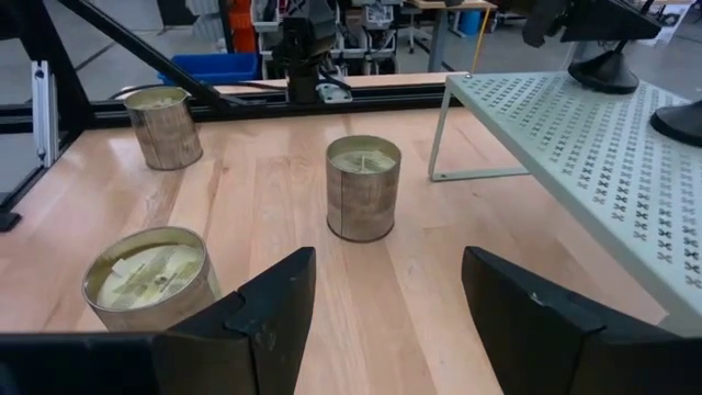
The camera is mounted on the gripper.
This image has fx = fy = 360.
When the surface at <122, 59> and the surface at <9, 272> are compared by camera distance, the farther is the surface at <122, 59>.
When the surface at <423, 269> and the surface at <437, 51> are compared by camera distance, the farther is the surface at <437, 51>.
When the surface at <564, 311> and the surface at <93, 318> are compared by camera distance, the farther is the surface at <93, 318>.
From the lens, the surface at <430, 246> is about 38 cm away.
